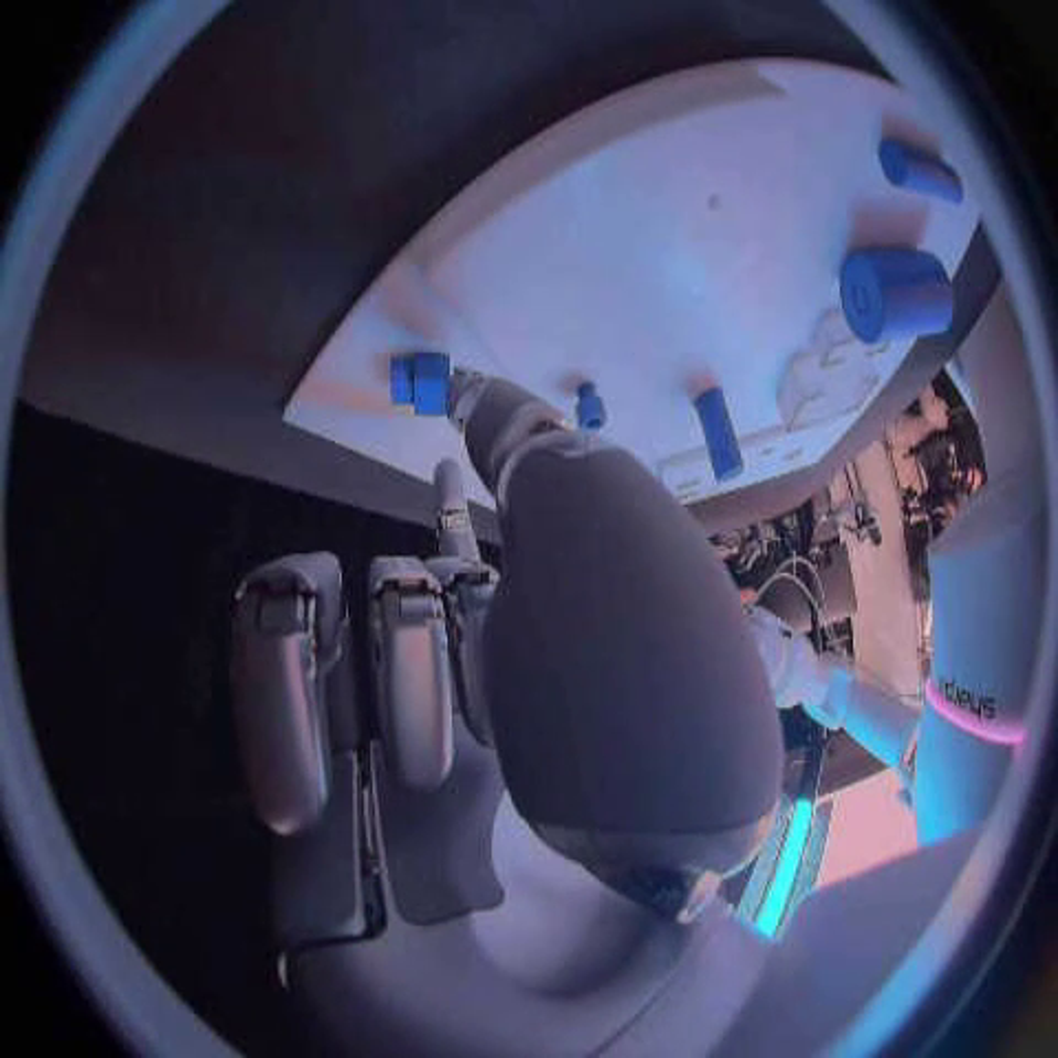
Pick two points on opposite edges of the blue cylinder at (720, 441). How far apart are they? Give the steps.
Physical span: about 3.7 cm
Edge pixels: (706, 391), (731, 476)
Apparent span = sqrt((731 - 706)^2 + (476 - 391)^2) = 89 px
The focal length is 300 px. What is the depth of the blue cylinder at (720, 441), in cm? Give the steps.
Distance = focal length * physical span / apparent span = 300 * 3.7 / 89 = 12.5 cm
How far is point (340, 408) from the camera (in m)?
0.127
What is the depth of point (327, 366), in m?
0.102
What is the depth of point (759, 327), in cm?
9.1
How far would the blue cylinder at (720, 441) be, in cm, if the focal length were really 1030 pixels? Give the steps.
Distance = focal length * physical span / apparent span = 1030 * 3.7 / 89 = 42.8 cm
